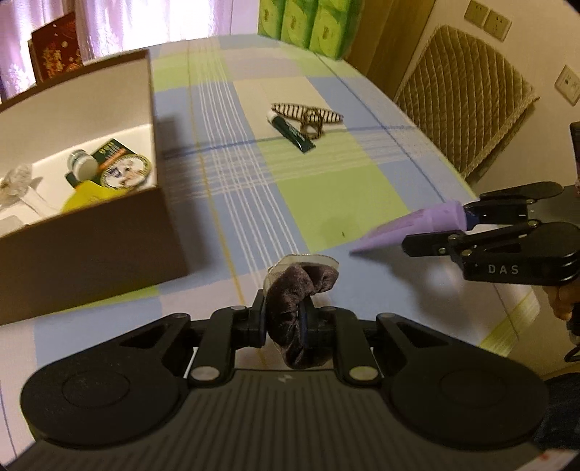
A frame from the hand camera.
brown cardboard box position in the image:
(90, 232)
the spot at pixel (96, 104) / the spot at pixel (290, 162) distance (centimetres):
28
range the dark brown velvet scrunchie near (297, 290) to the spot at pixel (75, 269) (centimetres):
16
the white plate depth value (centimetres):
Not in view
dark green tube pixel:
(295, 132)
